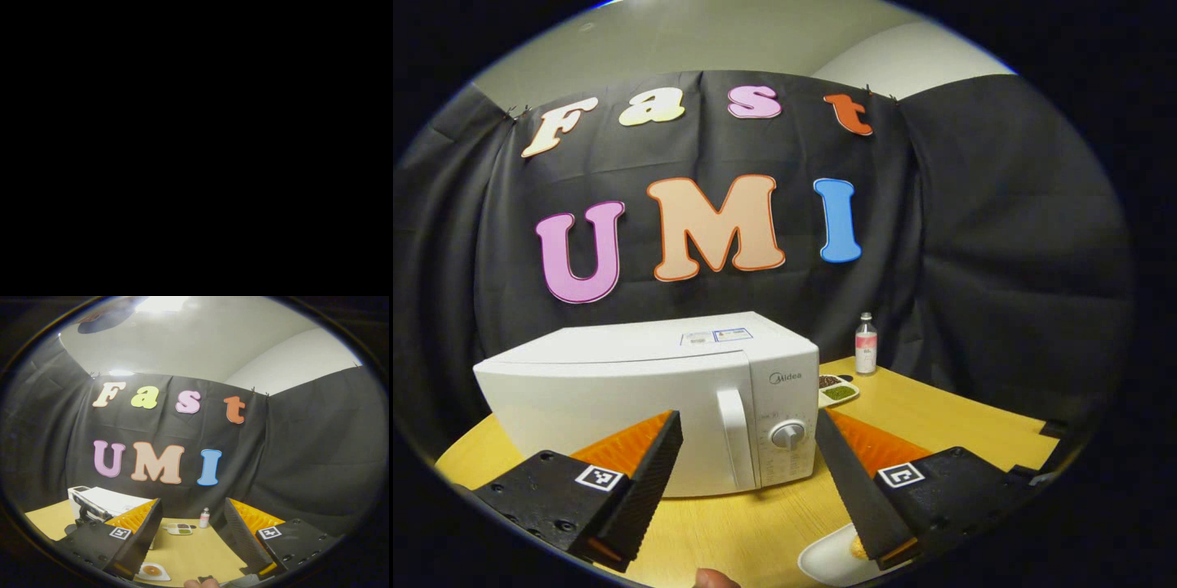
[INFO] the shut white box-shaped microwave oven near (x=649, y=400) depth: 7.8 inches
[INFO] the spot at pixel (x=886, y=198)-the spot at pixel (x=717, y=150) closer to camera: the spot at pixel (x=717, y=150)
[INFO] depth at the spot at pixel (x=854, y=486): 2.9 inches
[INFO] the spot at pixel (x=873, y=239) range from camera: 31.8 inches
[INFO] the spot at pixel (x=829, y=236) depth from viewpoint: 29.2 inches
[INFO] the spot at pixel (x=708, y=288) z-depth: 25.1 inches
[INFO] viewer distance to the spot at pixel (x=605, y=201): 21.0 inches
